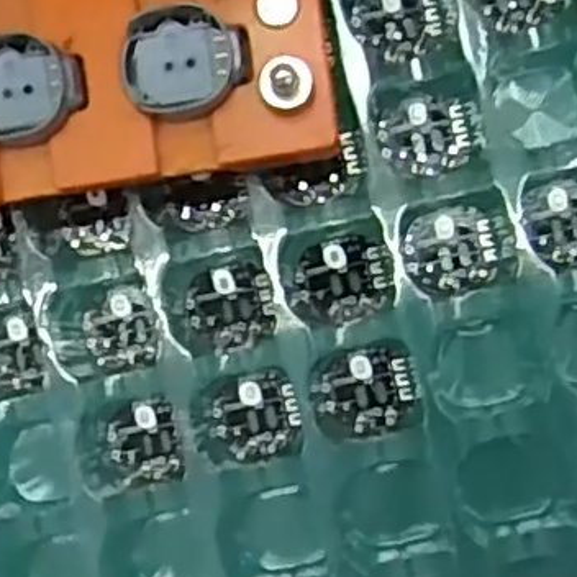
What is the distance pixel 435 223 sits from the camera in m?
0.26

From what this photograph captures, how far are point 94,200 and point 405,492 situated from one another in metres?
0.12

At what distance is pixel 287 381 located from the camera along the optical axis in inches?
10.20

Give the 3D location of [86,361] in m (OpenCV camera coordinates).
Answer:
(-0.057, 0.021, 0.266)

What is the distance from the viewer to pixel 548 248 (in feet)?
0.83

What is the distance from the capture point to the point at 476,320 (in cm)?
25.4

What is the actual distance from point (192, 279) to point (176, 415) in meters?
0.04

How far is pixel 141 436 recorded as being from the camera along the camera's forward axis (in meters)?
0.26

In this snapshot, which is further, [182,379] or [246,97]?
[182,379]

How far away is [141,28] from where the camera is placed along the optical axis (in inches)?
8.90

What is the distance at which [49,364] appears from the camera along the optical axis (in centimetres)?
26.7

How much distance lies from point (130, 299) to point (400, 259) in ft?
0.25

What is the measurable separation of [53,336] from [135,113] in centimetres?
7.3

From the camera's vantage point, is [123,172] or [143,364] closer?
[123,172]

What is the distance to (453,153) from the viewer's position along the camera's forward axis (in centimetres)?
25.7

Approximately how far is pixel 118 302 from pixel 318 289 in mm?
56

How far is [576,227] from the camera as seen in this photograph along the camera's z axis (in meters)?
0.25

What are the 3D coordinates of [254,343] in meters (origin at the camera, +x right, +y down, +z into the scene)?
(-0.009, 0.015, 0.260)

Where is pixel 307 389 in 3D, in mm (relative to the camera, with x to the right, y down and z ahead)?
(5, 28, 259)
